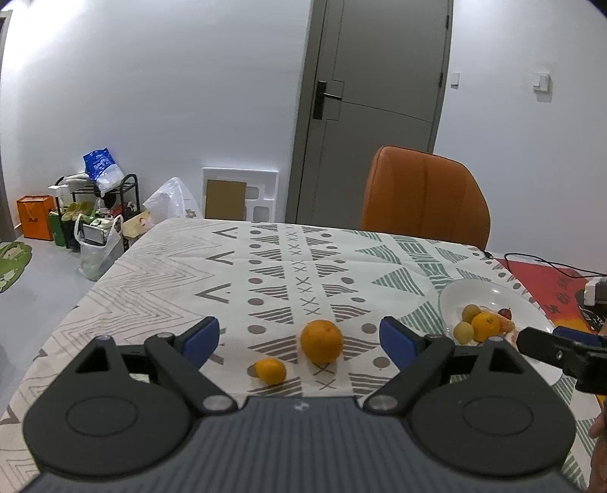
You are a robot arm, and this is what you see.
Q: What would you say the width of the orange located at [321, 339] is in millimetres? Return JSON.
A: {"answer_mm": 39}
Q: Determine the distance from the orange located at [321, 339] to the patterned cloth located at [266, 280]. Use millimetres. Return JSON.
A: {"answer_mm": 145}
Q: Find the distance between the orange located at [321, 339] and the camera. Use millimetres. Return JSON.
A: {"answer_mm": 243}
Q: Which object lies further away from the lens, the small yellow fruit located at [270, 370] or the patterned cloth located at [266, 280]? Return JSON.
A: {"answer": "patterned cloth"}
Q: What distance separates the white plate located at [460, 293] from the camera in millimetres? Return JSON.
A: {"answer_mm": 340}
